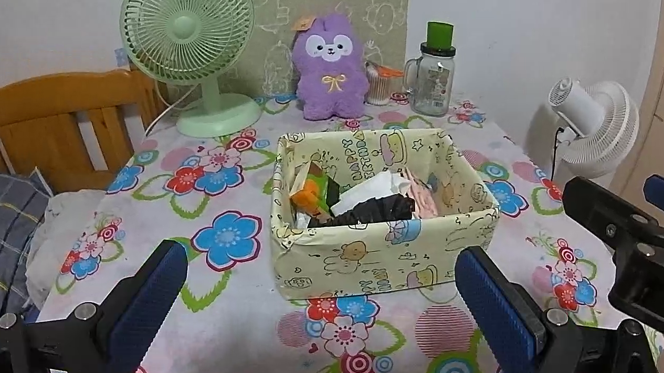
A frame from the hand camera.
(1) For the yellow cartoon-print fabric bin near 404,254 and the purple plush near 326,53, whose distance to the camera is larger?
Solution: the purple plush
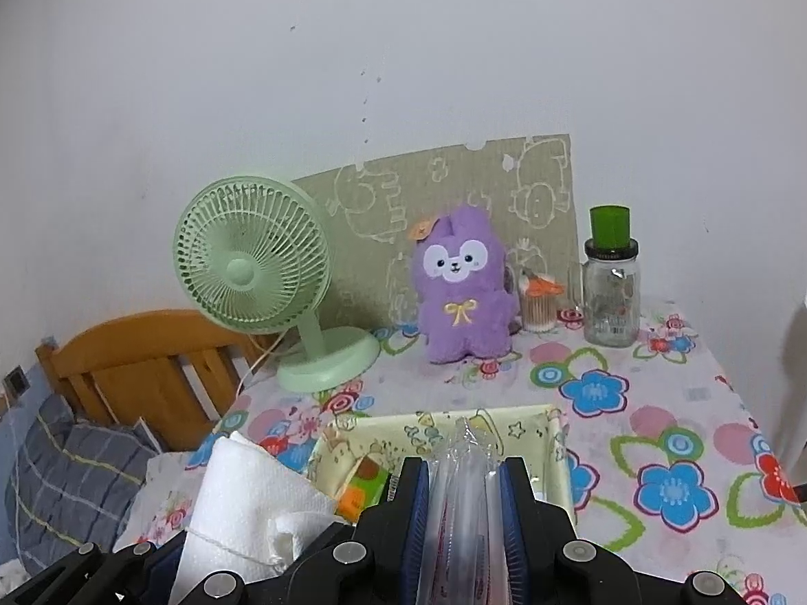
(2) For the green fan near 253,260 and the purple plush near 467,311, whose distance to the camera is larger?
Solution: the purple plush
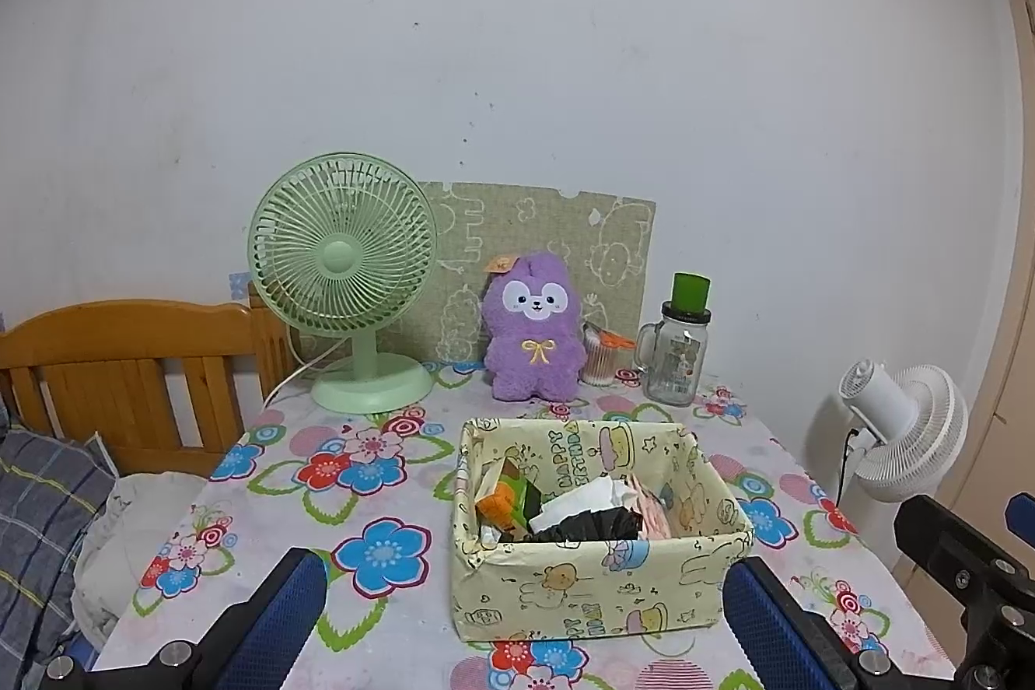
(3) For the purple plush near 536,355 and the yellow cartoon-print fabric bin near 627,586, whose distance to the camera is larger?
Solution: the purple plush
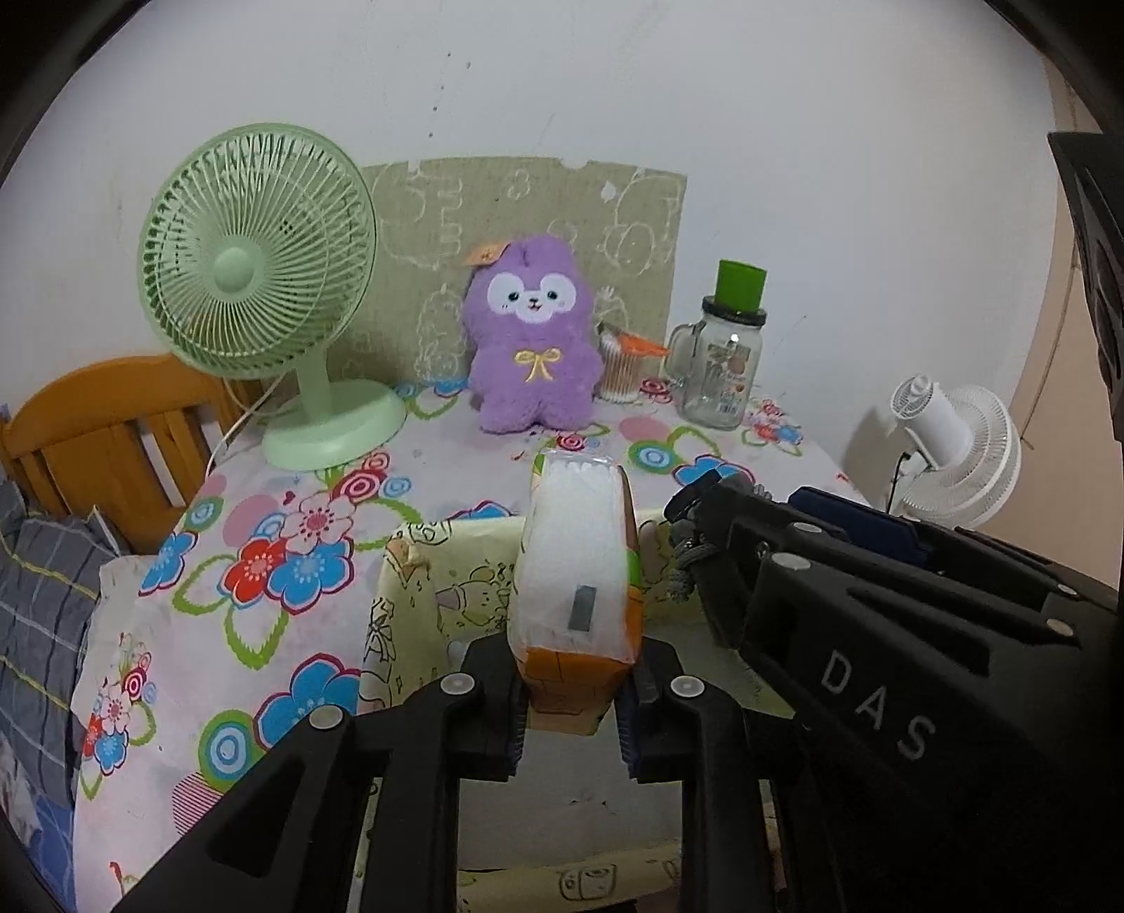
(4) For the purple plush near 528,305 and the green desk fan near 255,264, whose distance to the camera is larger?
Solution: the purple plush
